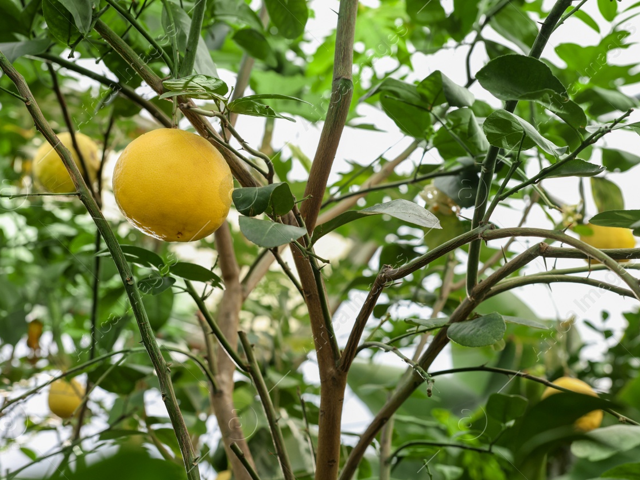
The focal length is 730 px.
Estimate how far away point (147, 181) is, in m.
0.511
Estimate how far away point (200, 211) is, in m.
0.522
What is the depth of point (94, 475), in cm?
23.1
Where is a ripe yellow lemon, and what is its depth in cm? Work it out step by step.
Position in the image: (173, 185)
Edges: (121, 155), (225, 215)
Apparent span = sqrt((225 - 121)**2 + (215 - 155)**2) = 120 px
Real span ~ 8.5 cm
Depth = focal length * real span / apparent span = 730 * 8.5 / 120 = 51.7 cm
